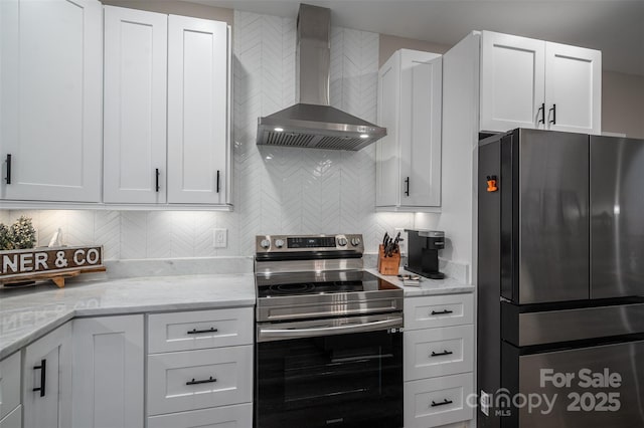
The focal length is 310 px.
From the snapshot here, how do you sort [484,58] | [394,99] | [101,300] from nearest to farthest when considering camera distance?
1. [101,300]
2. [484,58]
3. [394,99]

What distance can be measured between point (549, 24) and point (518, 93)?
999mm

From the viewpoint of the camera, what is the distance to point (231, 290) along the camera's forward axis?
5.74 feet

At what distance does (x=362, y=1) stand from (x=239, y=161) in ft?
4.58

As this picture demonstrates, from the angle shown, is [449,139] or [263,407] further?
[449,139]

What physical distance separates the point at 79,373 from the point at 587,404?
8.48 feet

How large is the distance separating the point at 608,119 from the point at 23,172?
4.72 meters

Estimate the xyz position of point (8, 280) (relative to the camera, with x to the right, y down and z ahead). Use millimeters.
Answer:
(-1598, 341, 1600)

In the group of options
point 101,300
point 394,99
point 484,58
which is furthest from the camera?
point 394,99

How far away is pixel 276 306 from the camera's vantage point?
5.20 feet

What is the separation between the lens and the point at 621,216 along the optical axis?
1.77 meters

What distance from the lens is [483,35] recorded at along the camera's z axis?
188 cm

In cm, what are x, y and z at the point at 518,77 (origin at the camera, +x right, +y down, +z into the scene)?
(122, -85, 195)

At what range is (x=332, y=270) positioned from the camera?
7.50 feet

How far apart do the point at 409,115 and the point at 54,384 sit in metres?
2.39

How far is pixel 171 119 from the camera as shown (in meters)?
1.82

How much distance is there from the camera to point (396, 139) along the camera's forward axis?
224 centimetres

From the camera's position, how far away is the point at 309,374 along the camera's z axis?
64.3 inches

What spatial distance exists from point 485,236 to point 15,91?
8.20ft

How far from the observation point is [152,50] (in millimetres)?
1780

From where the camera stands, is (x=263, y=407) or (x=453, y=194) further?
(x=453, y=194)

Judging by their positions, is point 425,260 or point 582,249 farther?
point 425,260

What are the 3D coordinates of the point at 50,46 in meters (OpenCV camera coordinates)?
(-1.32, -0.82, 1.53)
